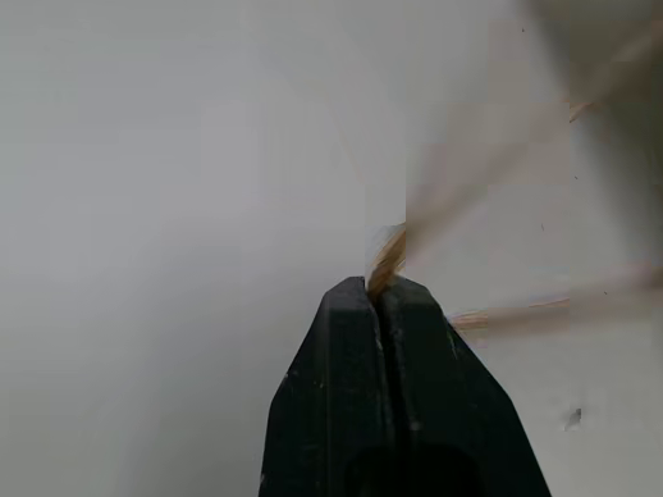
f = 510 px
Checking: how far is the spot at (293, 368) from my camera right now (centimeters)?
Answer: 7.1
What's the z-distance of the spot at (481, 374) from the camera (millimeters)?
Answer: 68
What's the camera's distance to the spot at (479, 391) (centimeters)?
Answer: 6.6
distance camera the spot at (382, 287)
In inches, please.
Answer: 3.4
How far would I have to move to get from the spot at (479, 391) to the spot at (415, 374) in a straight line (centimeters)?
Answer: 0.8
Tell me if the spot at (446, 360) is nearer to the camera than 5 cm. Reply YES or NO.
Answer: NO
